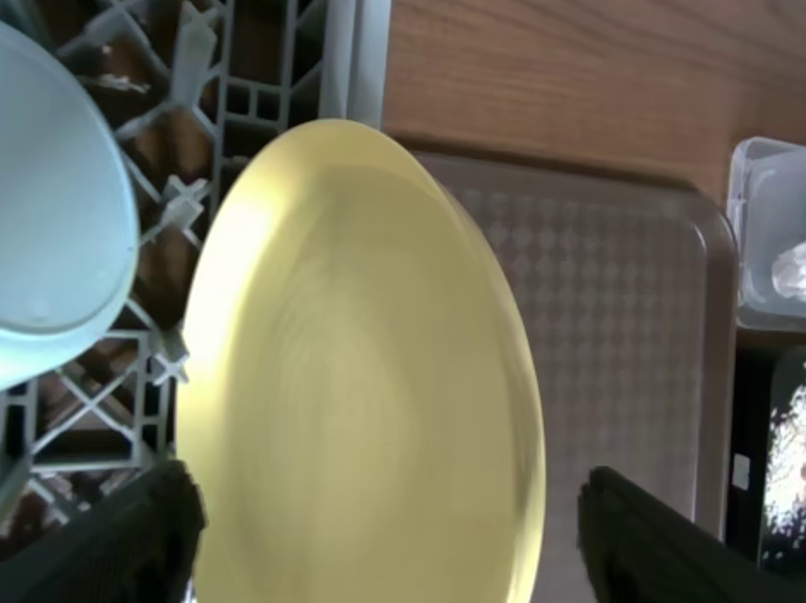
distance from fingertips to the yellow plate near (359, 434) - 8 cm
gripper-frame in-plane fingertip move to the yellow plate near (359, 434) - left: 1 cm, then down: 4 cm
